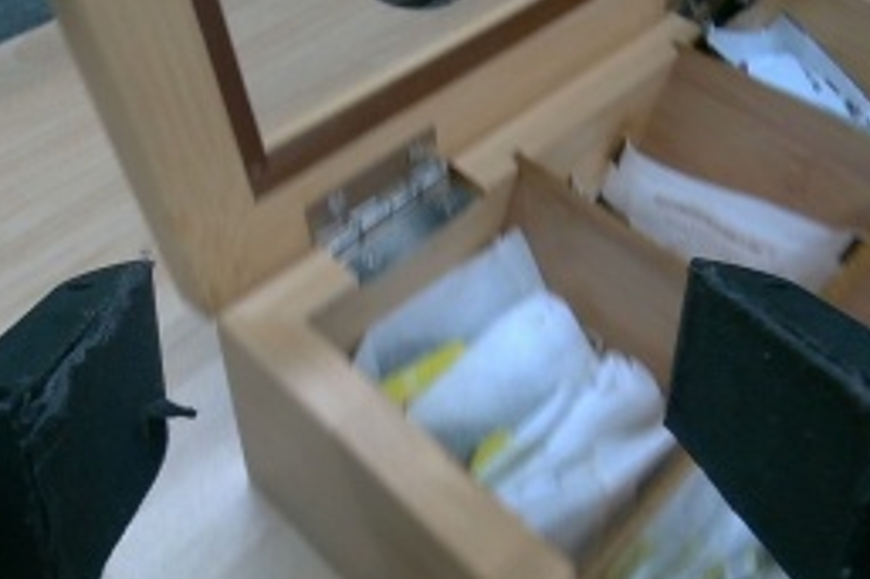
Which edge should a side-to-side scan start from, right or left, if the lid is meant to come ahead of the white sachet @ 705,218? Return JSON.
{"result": "left"}
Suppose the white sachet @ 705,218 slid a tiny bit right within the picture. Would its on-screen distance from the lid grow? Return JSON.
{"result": "yes"}
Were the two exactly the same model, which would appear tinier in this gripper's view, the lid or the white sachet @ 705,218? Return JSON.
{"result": "the lid"}
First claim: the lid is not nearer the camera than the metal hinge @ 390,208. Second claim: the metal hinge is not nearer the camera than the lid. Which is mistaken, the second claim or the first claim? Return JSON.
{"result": "the second claim"}
